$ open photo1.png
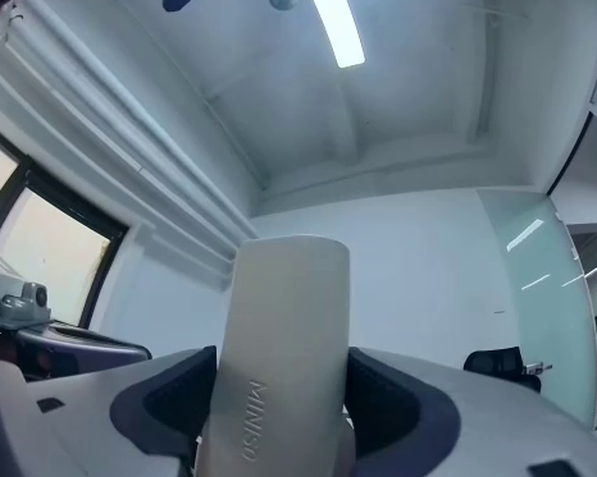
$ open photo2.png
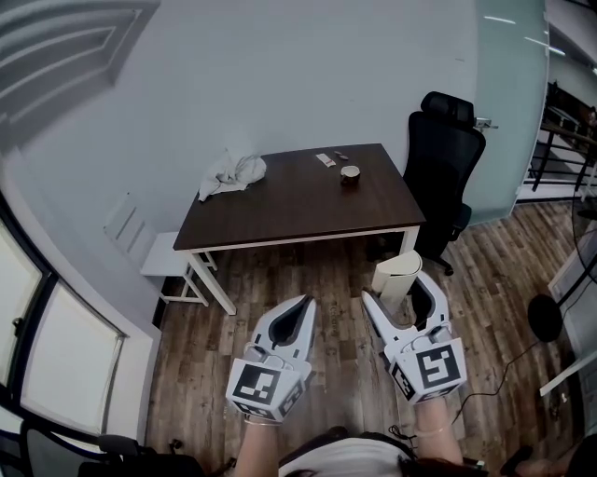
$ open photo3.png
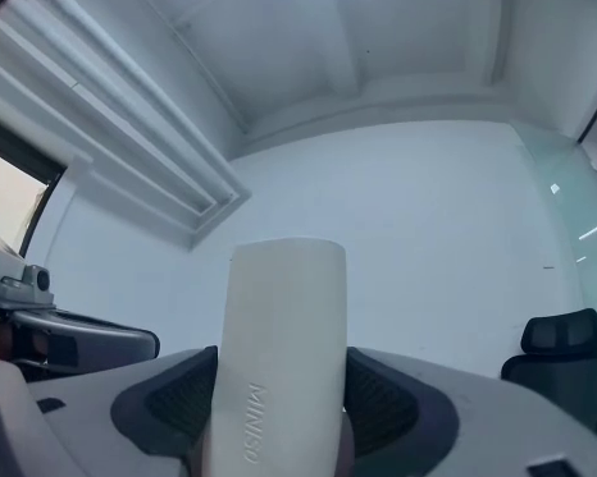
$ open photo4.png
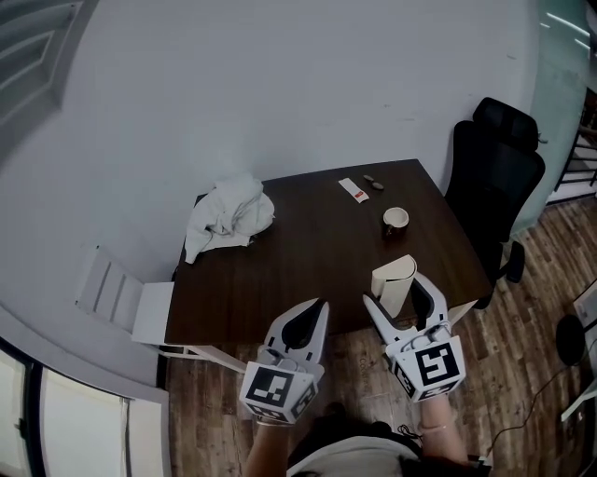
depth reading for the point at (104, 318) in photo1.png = 2.7 feet
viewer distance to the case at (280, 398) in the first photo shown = 0.2 feet
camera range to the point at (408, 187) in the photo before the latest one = 3.6 feet
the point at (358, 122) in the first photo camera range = 7.3 feet
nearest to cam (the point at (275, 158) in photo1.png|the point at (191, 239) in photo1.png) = the point at (191, 239) in photo1.png
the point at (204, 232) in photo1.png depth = 5.7 feet
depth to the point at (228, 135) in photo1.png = 7.1 feet
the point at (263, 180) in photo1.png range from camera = 9.2 feet
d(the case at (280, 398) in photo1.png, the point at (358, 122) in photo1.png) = 9.0 feet
